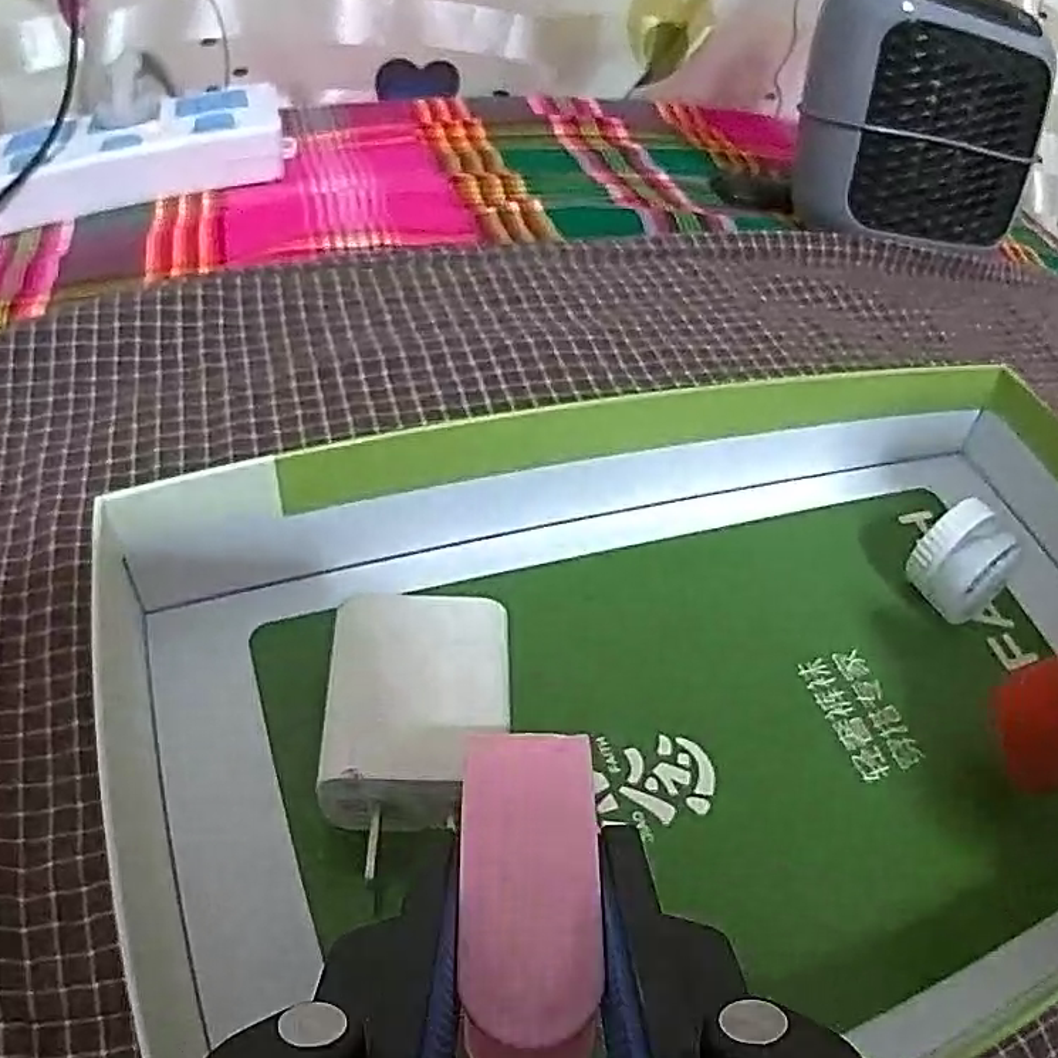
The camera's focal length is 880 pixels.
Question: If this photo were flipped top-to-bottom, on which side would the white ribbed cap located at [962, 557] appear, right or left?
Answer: Right.

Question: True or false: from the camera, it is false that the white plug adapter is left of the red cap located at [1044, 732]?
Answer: False.

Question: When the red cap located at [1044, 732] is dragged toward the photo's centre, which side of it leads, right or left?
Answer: Left.

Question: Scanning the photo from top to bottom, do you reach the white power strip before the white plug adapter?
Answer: Yes.

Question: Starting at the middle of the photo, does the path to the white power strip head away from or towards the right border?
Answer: Away from.

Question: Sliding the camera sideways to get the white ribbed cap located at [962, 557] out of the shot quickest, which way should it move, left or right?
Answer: Left.

